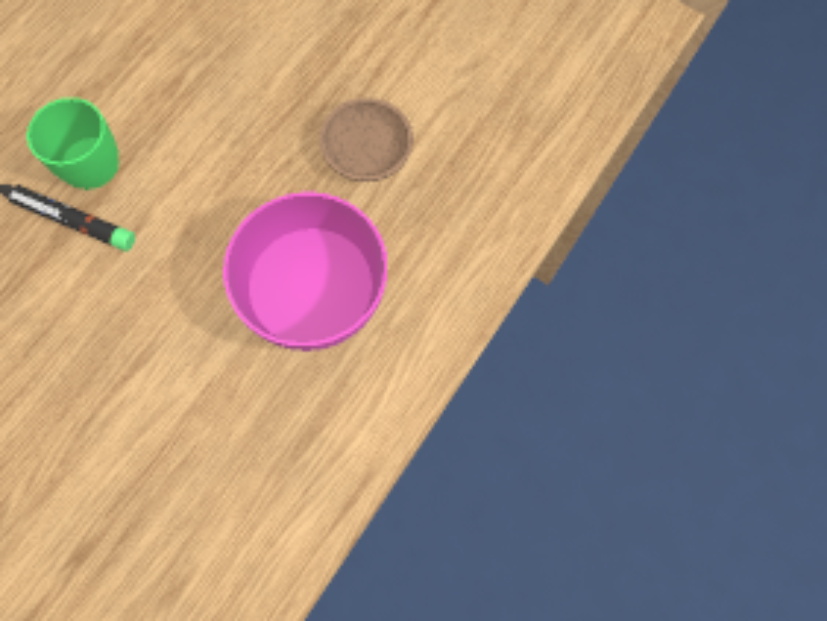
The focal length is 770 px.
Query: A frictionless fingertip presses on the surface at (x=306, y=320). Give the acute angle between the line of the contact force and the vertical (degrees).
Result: 0
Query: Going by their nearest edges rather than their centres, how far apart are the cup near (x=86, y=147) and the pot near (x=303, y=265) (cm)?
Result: 13.0
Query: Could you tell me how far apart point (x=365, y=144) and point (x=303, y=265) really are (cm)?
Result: 12.0
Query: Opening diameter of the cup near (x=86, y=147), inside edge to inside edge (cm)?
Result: 5.5
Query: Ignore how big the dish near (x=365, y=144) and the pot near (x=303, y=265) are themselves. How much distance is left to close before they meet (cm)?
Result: 3.7
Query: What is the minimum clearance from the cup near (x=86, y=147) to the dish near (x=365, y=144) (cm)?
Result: 16.7
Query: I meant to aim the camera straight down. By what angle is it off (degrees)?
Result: 17
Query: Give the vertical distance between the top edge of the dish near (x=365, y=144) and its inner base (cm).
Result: 1.3
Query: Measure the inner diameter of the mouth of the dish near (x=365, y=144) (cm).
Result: 7.0
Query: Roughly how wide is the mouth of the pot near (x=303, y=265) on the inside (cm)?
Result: 11.6
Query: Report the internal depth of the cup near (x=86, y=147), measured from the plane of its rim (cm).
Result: 5.2
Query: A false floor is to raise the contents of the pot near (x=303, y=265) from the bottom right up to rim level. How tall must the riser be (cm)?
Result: 4.4
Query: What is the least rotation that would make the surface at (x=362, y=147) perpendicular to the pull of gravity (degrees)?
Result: 0
